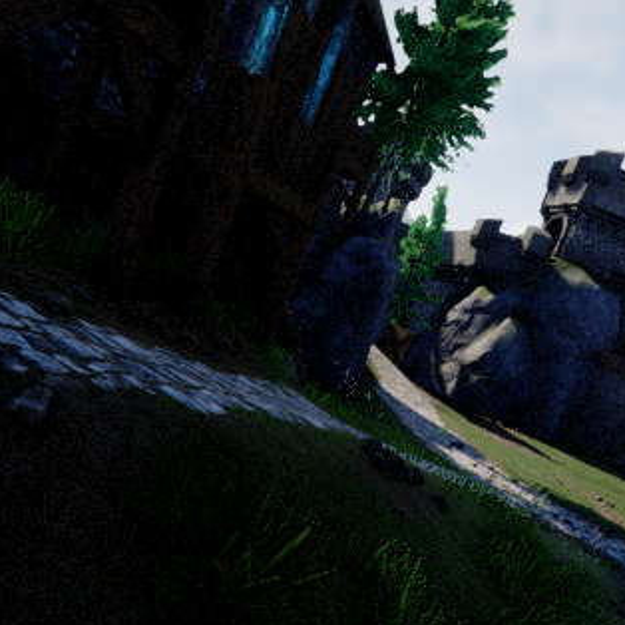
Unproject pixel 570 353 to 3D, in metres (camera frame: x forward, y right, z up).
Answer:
(39.49, 15.15, -2.69)

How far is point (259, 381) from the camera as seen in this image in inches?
355

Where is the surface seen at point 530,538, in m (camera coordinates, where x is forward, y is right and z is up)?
(10.87, 3.70, -3.90)

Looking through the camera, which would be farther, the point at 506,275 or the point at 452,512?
the point at 506,275

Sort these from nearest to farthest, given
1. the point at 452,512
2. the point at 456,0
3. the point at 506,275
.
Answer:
the point at 452,512 < the point at 456,0 < the point at 506,275

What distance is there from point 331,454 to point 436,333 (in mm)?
36932

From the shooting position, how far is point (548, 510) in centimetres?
1951

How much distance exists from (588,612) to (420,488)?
405cm

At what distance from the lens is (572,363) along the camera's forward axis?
39.4 m

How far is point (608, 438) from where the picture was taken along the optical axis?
38.9m

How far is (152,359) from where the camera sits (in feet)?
17.4

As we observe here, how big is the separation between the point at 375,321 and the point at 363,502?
2078cm

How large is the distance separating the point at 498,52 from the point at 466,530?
28.2 metres

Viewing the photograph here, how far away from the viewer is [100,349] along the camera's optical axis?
15.0 ft

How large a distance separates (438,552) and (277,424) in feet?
8.62

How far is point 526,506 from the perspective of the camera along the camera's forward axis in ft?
61.7

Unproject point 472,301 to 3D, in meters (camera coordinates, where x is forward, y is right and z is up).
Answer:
(42.52, 10.13, 0.43)

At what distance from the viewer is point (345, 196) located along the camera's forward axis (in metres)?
24.9

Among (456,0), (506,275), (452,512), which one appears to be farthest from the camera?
(506,275)

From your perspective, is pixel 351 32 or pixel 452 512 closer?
pixel 452 512

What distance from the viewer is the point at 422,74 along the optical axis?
2757 centimetres

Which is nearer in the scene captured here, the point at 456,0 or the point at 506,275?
the point at 456,0

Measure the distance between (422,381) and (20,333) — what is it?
124 feet
